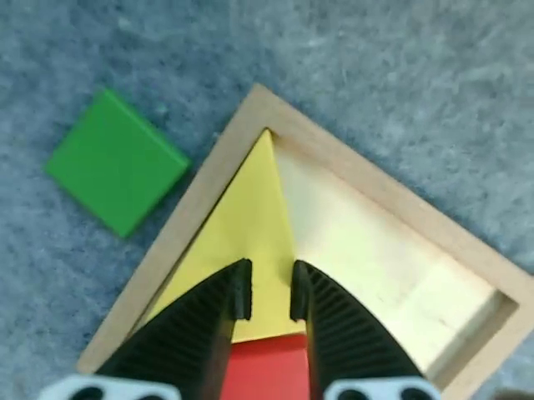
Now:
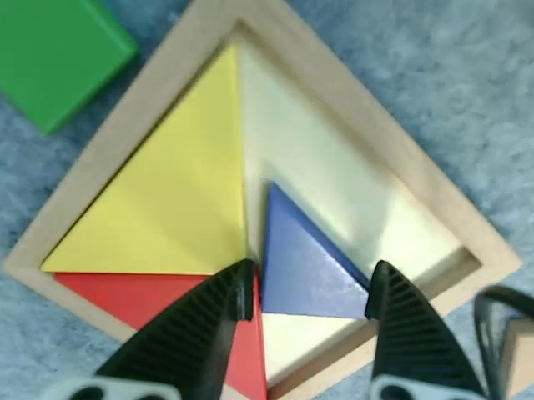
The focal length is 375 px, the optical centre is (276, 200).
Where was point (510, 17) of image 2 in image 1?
[472, 93]
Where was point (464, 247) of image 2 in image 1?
[498, 291]
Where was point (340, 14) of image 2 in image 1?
[340, 114]
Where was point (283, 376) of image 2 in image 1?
out of view
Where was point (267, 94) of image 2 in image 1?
[293, 180]
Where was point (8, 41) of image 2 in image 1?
[95, 169]
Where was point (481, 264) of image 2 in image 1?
[517, 305]
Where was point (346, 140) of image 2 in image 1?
[364, 207]
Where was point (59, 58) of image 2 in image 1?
[134, 177]
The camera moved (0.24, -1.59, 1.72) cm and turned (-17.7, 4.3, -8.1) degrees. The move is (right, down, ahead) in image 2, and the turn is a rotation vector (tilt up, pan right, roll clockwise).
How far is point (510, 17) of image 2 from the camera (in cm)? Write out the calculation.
Match in image 1: (472, 93)
Lens distortion: small
Corrected for the turn = (472, 93) rotated by (17.7, -4.3, 8.1) degrees = (484, -9)
Disparity in x = 484 − 510 = -26 px
Pixels from centre = 484 − 276 = 208 px
Depth = (focal length × move right − pixels from centre × move ahead) / disparity = (375 × 0.24 − 208 × 1.72) / (-26) = (90 − 357.76) / (-26) = -267.76 / (-26) = 10.3 cm
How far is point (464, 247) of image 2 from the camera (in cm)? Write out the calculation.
Match in image 1: (498, 291)
Lens distortion: small
Corrected for the turn = (498, 291) rotated by (17.7, -4.3, 8.1) degrees = (449, 199)
Disparity in y = 199 − 247 = -48 px
Pixels from centre = 199 − 200 = -1 px
Depth = (focal length × move down − pixels from centre × move ahead) / disparity = (375 × (-1.59) − (-1) × 1.72) / (-48) = (-596.25 − (-1.72)) / (-48) = -594.53 / (-48) = 12.4 cm
